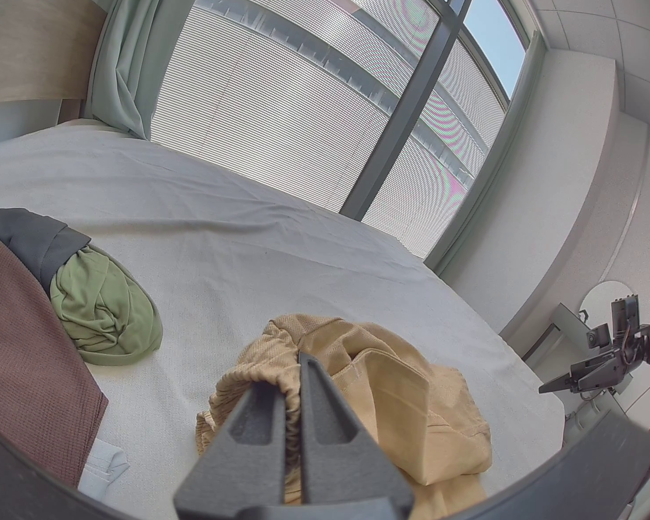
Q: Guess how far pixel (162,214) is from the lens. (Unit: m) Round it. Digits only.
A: 0.37
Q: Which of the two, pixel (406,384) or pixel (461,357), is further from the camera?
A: pixel (461,357)
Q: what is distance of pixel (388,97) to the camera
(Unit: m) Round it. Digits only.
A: 1.24
